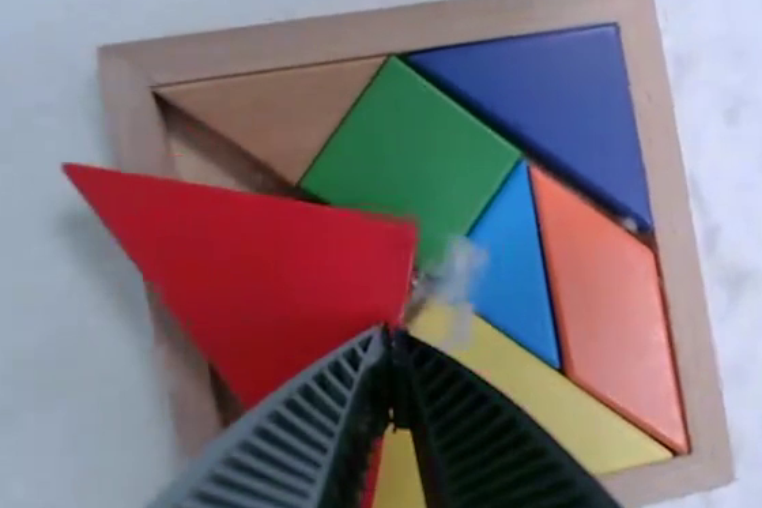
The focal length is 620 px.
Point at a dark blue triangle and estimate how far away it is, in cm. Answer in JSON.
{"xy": [549, 87], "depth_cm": 12.3}
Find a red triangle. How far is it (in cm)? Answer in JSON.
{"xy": [249, 266], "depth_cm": 11.8}
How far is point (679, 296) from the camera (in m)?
0.130
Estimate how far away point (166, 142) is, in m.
0.120
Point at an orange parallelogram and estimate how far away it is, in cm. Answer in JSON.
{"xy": [611, 305], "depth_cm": 13.1}
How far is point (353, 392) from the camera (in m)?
0.102
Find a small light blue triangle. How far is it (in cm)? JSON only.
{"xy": [515, 266], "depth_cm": 12.8}
